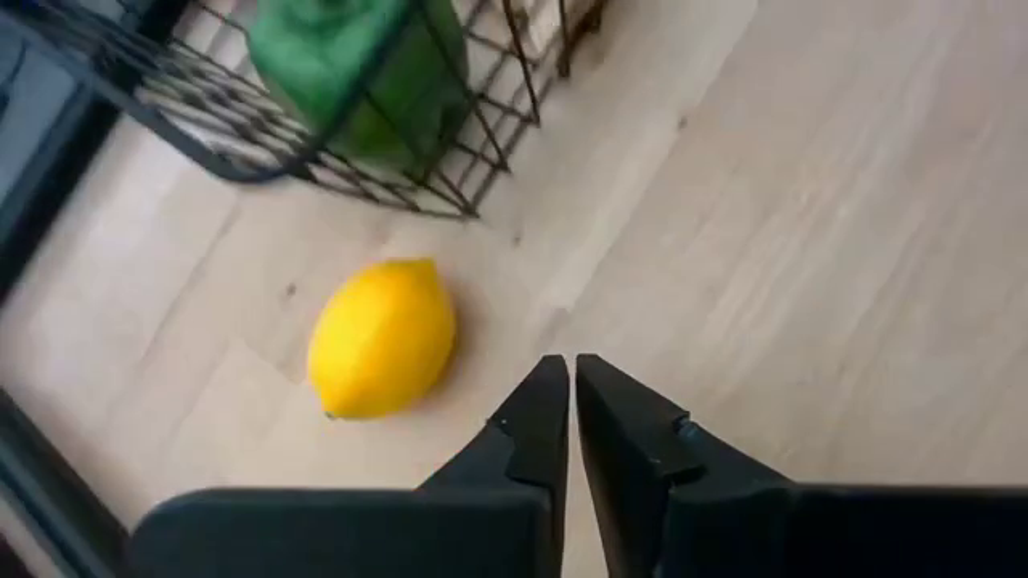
Could a parallel gripper set to 10 centimetres close around the yellow lemon at <383, 337>?
Yes.

Let me know the depth of the yellow lemon at <383, 337>. In centimeters, please.
About 18.8 centimetres.

Tell me the distance from the viewpoint to the green pepper at <315, 37>. In centimeters, please.
About 17.8 centimetres.

